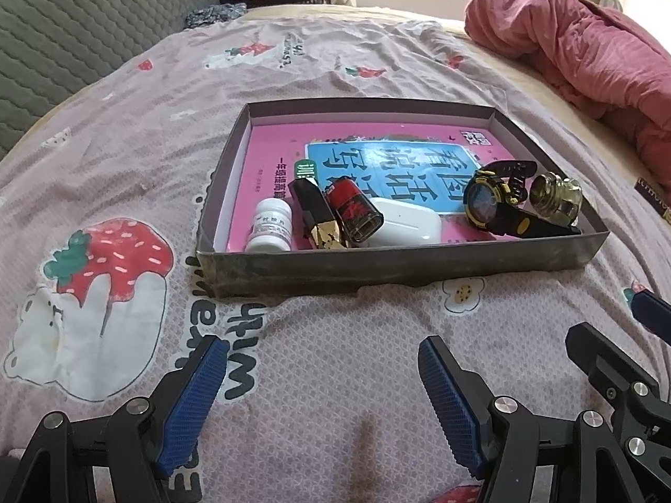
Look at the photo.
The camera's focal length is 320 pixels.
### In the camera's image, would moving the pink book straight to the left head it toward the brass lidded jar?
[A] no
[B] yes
A

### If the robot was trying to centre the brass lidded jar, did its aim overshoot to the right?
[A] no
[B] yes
A

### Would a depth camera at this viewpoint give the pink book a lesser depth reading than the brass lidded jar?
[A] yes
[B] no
B

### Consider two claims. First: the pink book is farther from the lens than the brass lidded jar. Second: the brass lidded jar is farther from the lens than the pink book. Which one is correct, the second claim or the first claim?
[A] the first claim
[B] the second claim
A

